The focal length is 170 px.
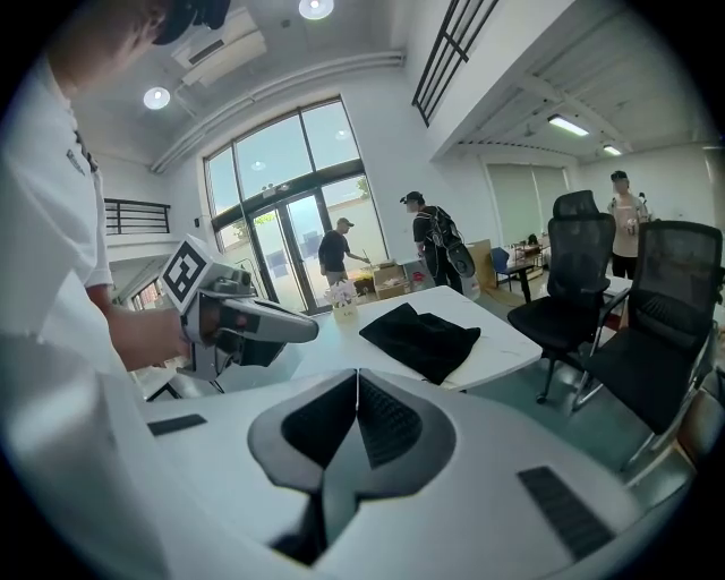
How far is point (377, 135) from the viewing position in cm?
253.4

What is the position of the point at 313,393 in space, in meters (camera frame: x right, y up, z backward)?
(-0.023, -0.054, -0.073)

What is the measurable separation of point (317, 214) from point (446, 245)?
2.398 m

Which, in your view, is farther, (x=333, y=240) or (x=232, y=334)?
(x=333, y=240)

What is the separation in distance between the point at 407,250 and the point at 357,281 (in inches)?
40.93

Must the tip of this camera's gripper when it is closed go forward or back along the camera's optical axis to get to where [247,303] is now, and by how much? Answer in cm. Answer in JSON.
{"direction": "forward", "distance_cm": 5.8}

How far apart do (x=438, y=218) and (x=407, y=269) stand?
94.0 cm

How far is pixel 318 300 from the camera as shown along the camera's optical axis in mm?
3437

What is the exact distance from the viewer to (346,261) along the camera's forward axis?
3.253 meters

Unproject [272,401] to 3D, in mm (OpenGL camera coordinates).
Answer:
(-39, -52, -62)

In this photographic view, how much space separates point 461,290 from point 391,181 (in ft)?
7.021

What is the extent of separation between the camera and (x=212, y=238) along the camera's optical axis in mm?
2994

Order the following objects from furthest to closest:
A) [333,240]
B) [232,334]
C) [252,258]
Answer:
[252,258]
[333,240]
[232,334]

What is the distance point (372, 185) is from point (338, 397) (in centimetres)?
322.5

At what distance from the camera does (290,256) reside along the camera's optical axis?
3228 mm

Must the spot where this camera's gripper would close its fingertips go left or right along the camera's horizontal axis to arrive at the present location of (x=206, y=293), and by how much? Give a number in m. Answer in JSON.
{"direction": "left", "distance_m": 0.141}

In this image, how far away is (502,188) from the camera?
261.2cm

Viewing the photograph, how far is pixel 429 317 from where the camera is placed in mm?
533

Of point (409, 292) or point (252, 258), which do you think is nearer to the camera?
point (409, 292)

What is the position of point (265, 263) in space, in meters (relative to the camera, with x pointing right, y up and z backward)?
(-1.964, 0.428, -3.279)

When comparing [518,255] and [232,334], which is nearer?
[232,334]

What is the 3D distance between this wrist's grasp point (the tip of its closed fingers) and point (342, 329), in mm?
671

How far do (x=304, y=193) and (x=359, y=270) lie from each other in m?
1.863

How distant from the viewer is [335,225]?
124.47 inches

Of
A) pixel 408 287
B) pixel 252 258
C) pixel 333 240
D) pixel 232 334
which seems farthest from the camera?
pixel 252 258

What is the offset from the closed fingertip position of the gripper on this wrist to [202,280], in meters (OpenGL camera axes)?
(-0.145, 0.056, -0.024)

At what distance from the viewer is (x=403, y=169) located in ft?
8.660
